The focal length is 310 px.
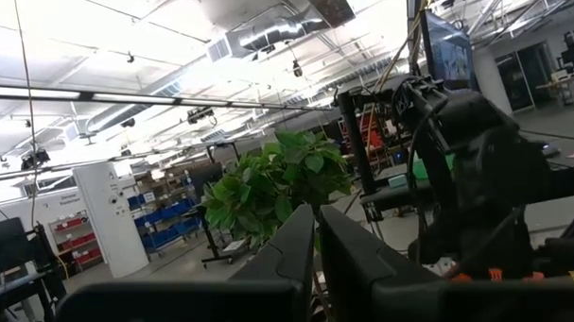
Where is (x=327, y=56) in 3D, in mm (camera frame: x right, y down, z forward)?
(650, -1675, 4897)

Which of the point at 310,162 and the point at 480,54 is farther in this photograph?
the point at 480,54

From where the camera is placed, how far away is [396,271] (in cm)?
6.1

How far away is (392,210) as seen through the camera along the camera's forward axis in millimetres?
1181

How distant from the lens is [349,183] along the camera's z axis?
0.484m

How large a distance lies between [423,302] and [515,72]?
5595 millimetres

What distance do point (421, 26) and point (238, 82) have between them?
171.59 inches

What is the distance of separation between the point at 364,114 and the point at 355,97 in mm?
80

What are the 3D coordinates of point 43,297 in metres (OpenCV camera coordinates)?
(-2.097, 1.179, 2.601)

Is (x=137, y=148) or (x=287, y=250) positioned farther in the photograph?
(x=137, y=148)

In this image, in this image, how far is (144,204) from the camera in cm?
490.4

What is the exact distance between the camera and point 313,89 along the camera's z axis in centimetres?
497.0

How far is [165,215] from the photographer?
191.10 inches

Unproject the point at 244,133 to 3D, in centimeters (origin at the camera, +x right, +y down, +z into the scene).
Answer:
(-70.6, -45.5, 511.2)

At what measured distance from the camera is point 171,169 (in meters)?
5.026

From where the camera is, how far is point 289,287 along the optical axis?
0.035 meters

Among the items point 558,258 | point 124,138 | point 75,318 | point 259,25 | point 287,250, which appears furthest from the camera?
point 124,138

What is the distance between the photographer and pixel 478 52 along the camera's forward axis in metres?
4.429

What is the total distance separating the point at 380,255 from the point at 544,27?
5822 mm

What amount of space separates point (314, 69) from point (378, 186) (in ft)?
13.408

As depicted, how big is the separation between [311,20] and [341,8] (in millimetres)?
363

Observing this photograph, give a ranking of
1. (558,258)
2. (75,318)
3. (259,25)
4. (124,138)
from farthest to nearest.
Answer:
(124,138), (259,25), (558,258), (75,318)

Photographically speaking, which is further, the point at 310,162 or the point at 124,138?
the point at 124,138
